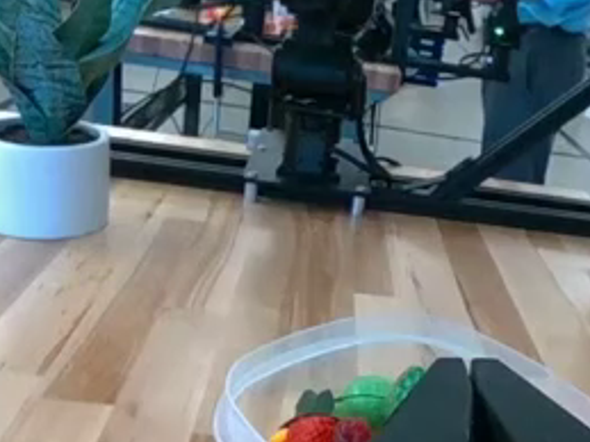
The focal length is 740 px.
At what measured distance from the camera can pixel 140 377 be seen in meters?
0.433

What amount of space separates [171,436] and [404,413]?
1.061 ft

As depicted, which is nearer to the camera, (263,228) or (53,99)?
(53,99)

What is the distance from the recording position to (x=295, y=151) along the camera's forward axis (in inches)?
29.28

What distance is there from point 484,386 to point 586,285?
1.923 ft

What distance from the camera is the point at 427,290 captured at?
58.1 centimetres

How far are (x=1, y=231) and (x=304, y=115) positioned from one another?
286 mm

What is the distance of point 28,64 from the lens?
0.571 meters

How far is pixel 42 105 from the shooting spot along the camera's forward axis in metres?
0.593

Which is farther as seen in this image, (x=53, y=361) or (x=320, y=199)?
(x=320, y=199)

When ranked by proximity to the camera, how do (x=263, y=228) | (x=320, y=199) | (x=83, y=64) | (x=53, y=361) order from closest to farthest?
(x=53, y=361)
(x=83, y=64)
(x=263, y=228)
(x=320, y=199)

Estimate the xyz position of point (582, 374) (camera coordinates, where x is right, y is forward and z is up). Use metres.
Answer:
(0.197, 0.478, -0.105)

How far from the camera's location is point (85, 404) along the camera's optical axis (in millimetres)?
404

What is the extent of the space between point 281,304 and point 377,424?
0.180 metres

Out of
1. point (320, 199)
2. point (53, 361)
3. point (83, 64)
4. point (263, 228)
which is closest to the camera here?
point (53, 361)

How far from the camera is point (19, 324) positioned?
1.554 ft

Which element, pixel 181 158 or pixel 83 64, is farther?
pixel 181 158

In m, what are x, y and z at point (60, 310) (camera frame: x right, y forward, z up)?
(-0.147, 0.497, -0.058)

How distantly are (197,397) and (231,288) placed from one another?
14.2cm

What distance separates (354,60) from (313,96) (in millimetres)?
54

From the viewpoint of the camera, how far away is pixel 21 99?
593 mm

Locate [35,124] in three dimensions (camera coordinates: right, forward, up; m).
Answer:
(-0.193, 0.603, 0.072)

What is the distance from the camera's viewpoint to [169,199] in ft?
2.340
